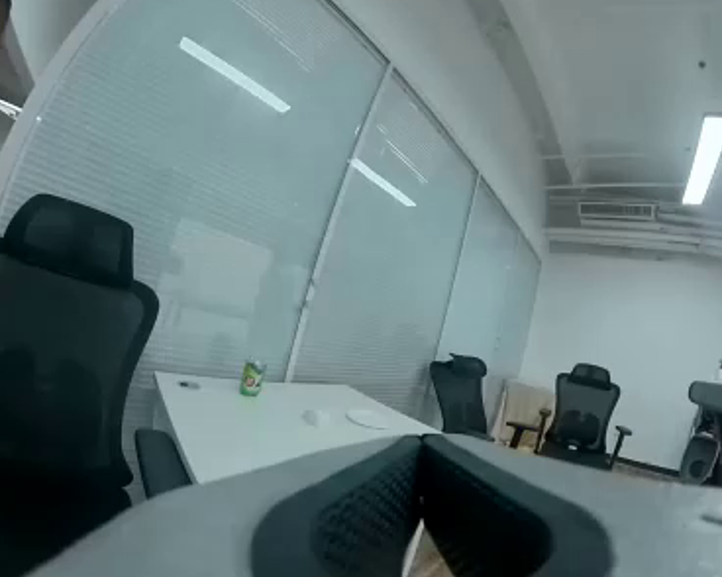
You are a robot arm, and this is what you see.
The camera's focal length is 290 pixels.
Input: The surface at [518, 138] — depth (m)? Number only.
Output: 2.54
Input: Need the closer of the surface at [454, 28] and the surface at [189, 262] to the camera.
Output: surface at [189, 262]
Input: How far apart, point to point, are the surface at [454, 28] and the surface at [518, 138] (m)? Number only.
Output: 1.37
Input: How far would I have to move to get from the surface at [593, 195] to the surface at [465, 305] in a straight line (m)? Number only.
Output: 2.72
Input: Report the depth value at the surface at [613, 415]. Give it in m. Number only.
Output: 2.62
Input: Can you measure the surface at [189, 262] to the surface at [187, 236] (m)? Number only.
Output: 0.08
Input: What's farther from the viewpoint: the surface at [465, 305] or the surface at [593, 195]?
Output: surface at [593, 195]
